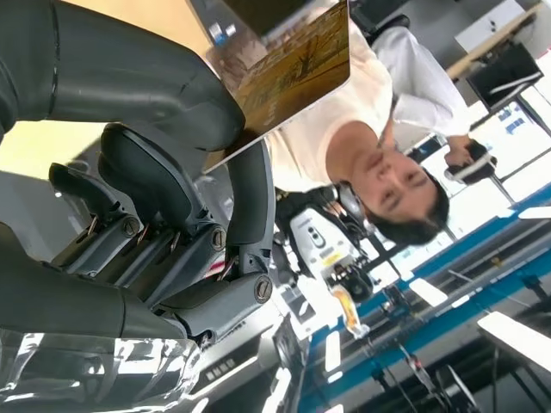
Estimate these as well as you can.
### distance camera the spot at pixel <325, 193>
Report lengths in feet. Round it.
7

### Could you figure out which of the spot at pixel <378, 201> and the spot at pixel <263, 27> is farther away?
spot at pixel <378, 201>

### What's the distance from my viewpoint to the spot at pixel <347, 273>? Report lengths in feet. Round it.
7

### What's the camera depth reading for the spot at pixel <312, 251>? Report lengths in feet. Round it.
7

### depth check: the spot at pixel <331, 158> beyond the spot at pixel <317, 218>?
No

